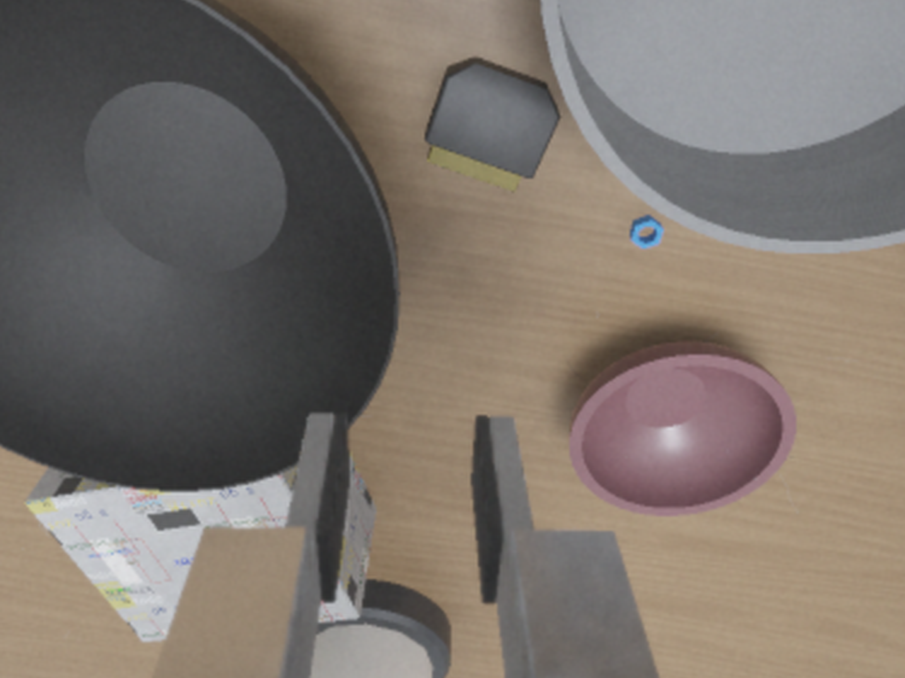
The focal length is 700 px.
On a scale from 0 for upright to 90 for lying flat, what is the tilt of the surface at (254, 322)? 46°
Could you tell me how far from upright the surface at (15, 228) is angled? 44°
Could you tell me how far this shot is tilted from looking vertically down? 35°
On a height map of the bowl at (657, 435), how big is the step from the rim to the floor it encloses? 0.025 metres
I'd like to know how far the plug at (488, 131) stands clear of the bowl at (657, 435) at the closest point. 0.074 metres
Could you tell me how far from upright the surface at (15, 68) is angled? 43°
